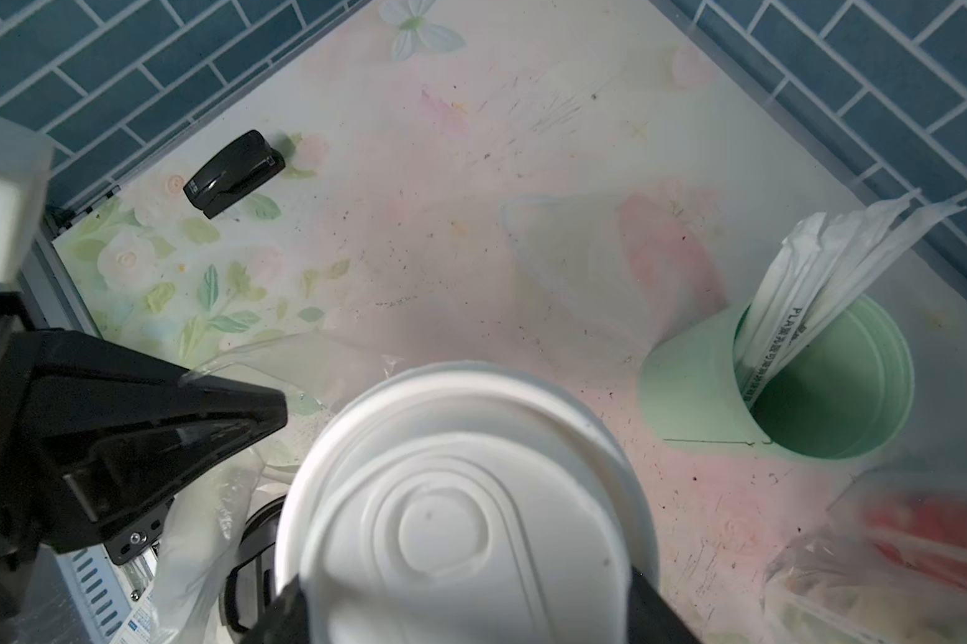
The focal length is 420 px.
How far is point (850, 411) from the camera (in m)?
0.286
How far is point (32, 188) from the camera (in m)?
0.098
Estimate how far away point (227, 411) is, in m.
0.162
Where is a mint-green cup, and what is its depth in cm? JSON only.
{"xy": [831, 409], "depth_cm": 30.3}
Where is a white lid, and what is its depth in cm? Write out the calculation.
Location: (467, 567)
Opposite edges: (302, 550), (626, 550)
Size in the image = 626 − 302 = 324 px
True size ≈ 6.4 cm
Depth = focal length × true size / size in the image = 420 × 6.4 / 324 = 8.3 cm
